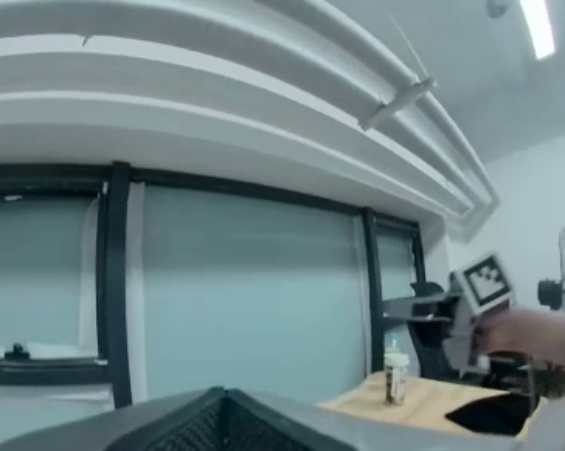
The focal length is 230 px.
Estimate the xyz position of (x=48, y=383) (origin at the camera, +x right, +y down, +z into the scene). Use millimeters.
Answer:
(-865, 572, 470)

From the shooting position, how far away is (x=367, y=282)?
1.733 m

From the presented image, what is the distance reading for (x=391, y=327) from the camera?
5.889 ft

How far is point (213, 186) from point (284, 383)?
3.810 ft

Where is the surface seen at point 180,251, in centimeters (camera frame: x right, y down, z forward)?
(-47.3, 11.5, 102.1)

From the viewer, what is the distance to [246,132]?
100.8 cm

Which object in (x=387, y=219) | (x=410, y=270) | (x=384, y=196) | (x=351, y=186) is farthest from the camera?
(x=410, y=270)

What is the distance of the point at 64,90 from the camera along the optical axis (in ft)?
1.975

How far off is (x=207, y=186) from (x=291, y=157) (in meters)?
0.434

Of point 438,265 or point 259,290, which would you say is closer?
point 259,290

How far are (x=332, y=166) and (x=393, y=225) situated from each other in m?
1.113

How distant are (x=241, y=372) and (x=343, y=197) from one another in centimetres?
128.6

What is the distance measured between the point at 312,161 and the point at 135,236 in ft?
3.028

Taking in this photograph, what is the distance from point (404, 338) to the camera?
192.3 centimetres

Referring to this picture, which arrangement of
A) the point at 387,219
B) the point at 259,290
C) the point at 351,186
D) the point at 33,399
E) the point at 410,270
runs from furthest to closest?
1. the point at 410,270
2. the point at 387,219
3. the point at 351,186
4. the point at 259,290
5. the point at 33,399

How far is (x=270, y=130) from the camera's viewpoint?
1.105 m

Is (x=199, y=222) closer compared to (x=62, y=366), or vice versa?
(x=62, y=366)

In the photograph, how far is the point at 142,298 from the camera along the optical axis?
856 mm

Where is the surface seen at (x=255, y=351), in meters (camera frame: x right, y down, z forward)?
(-0.123, 0.651, 1.097)

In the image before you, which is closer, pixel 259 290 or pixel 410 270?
pixel 259 290

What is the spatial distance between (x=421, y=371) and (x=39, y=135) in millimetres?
2229

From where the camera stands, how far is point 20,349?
1.544 ft

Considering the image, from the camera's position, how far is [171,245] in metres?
1.002
